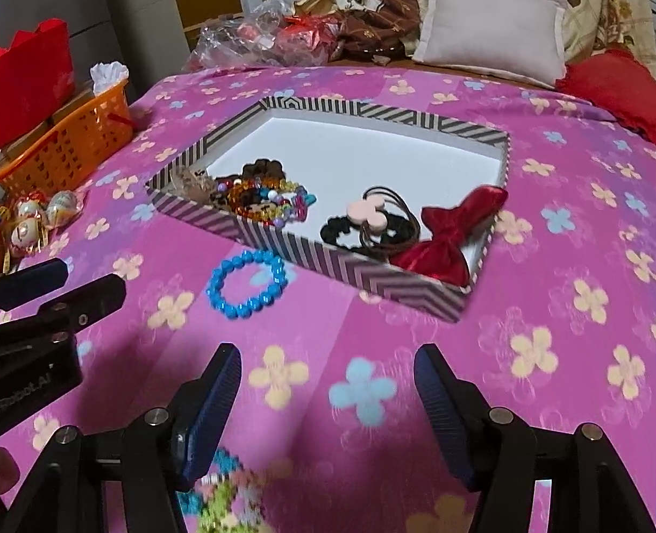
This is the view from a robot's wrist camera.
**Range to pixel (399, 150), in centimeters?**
About 34.9 centimeters from the camera.

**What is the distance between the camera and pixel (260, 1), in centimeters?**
91.7 centimeters.

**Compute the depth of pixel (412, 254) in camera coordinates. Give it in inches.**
Around 9.0 inches.

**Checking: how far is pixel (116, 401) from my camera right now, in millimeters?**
191 millimeters from the camera.

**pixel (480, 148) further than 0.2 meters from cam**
Yes

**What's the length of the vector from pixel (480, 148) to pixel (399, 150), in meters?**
It's about 0.092 meters.

